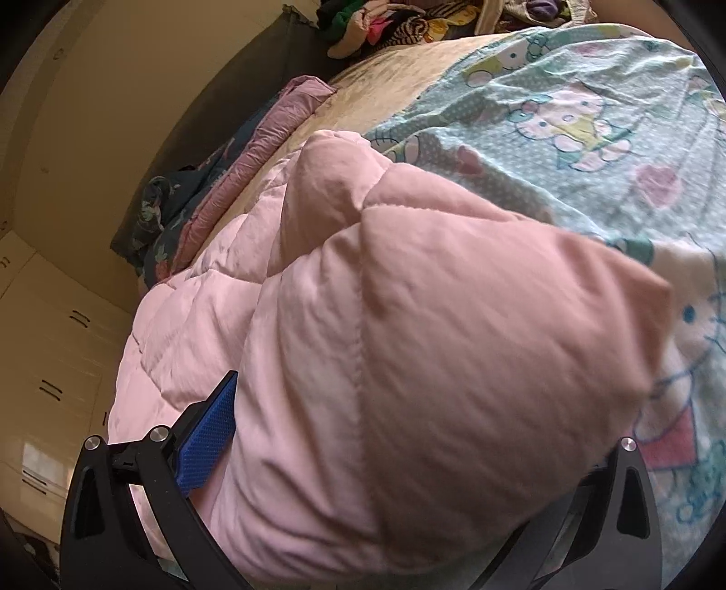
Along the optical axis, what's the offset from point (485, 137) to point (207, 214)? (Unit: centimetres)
~76.2cm.
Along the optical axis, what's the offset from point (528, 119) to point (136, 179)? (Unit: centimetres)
~130.2cm.
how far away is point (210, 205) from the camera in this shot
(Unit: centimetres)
~91.9cm.
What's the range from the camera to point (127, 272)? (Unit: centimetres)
~183.1cm.
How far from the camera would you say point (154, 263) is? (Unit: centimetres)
~104.6cm.
